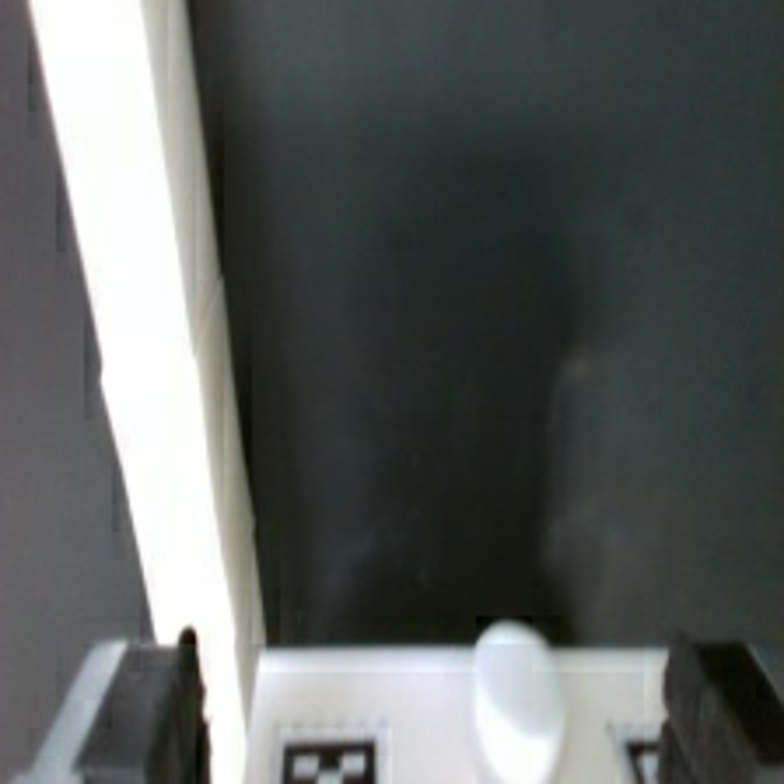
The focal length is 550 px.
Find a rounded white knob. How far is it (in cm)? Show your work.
Location: (519, 701)
Edge pixels: (474, 703), (561, 703)
Size in the image = 561 - 474 = 87 px
Actual size ≈ 1.7 cm
Distance from the camera = focal length · actual size / size in the image = 550 · 1.7 / 87 = 10.7 cm
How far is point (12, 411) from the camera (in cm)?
16.4
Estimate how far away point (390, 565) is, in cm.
18.8
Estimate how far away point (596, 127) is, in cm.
14.9
